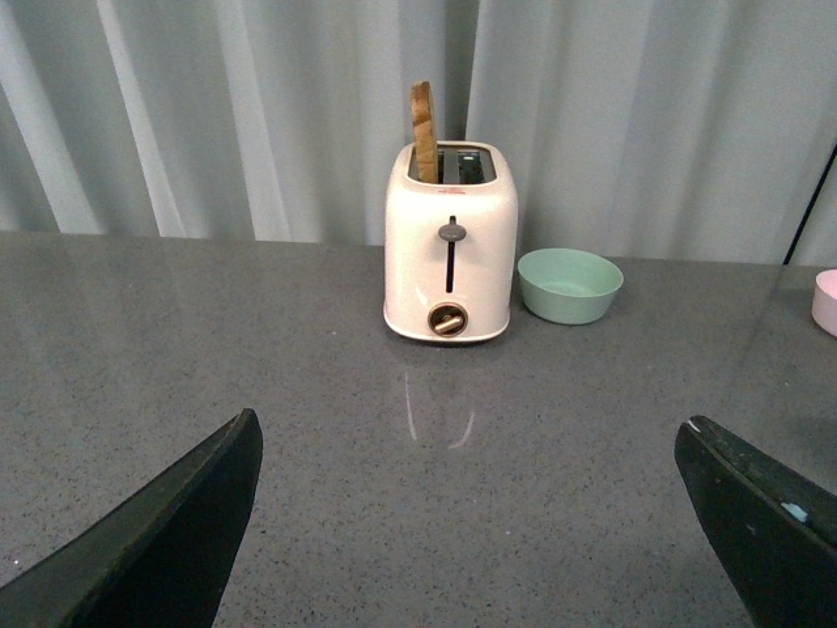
Q: Quick one: in the image, is the pink bowl seen at (x=824, y=310) right of the cream toaster or left of it?
A: right
Q: Is the width of the cream toaster smaller than 60 mm? Yes or no?
A: No.
